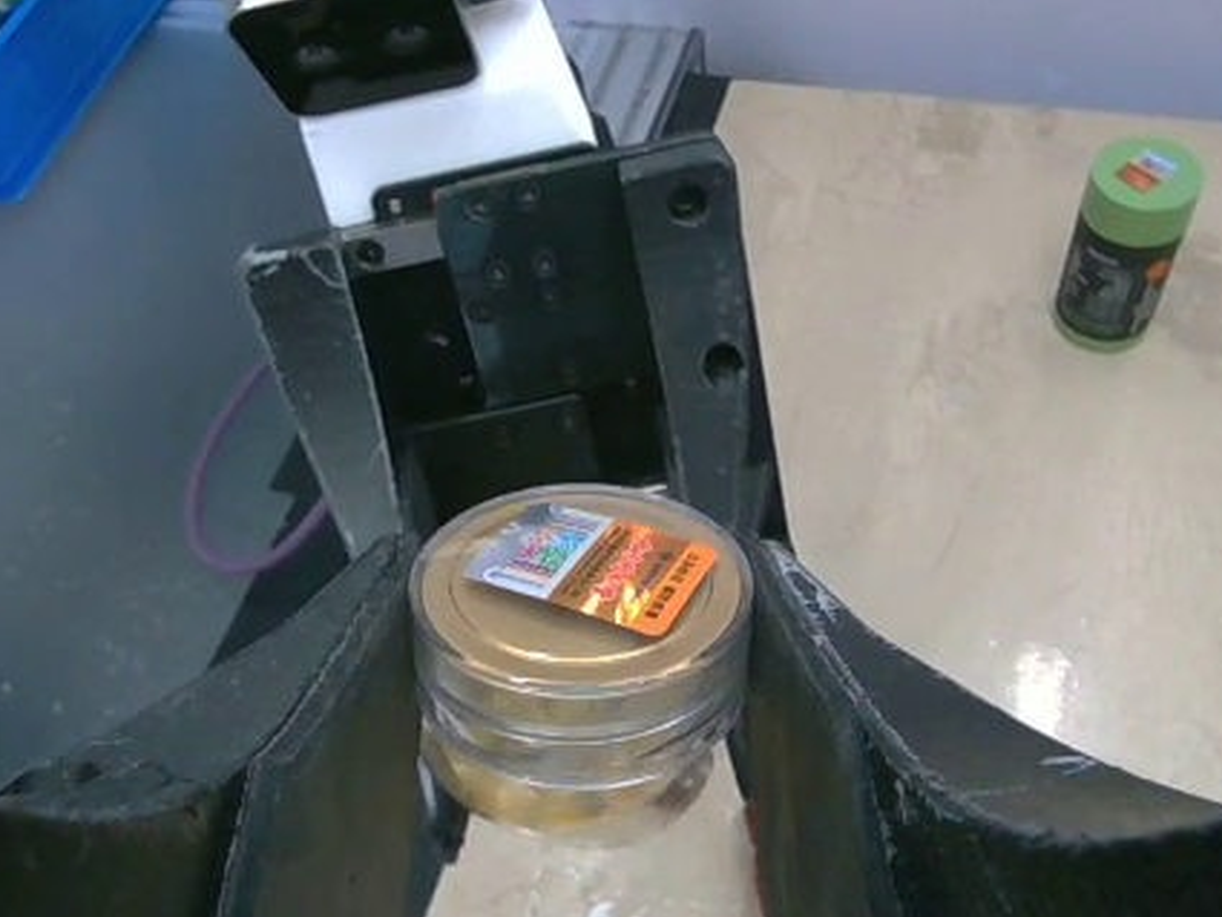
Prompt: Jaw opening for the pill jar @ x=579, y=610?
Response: 3.6 cm

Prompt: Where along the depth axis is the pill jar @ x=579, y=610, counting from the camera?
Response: 12.3 cm

